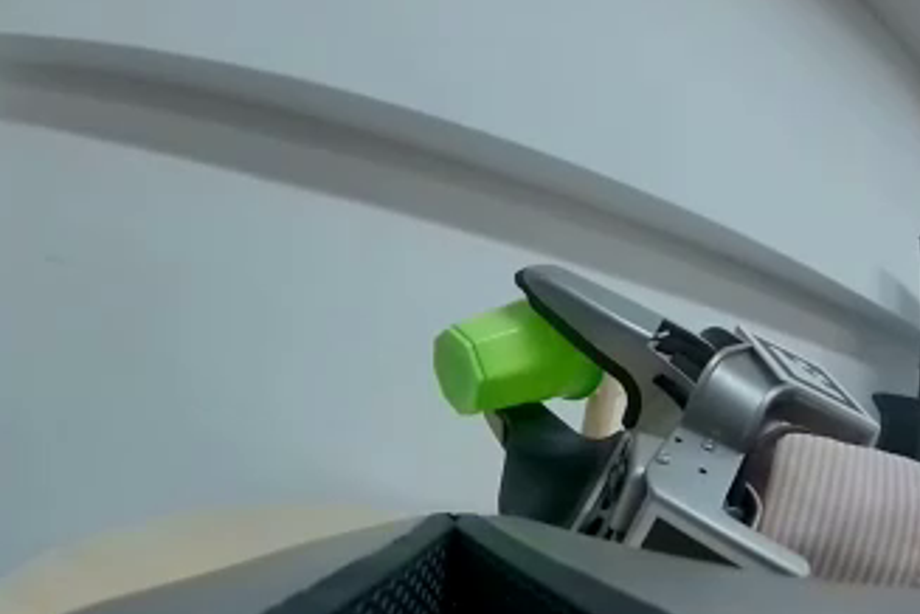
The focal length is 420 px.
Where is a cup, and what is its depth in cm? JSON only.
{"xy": [513, 359], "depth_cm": 21.6}
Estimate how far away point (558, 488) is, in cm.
21.9
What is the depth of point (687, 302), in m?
1.04
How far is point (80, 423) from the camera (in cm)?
69.9
